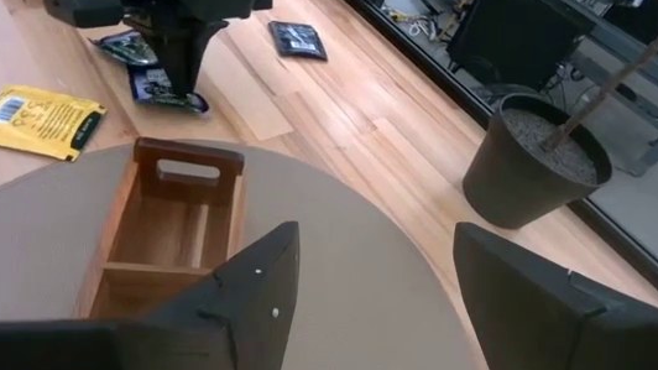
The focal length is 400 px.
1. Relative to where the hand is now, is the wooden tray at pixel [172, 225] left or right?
left
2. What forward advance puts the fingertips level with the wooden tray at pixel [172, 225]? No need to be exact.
16 cm
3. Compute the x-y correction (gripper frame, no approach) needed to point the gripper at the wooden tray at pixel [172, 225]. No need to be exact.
left by 13 cm, then down by 8 cm
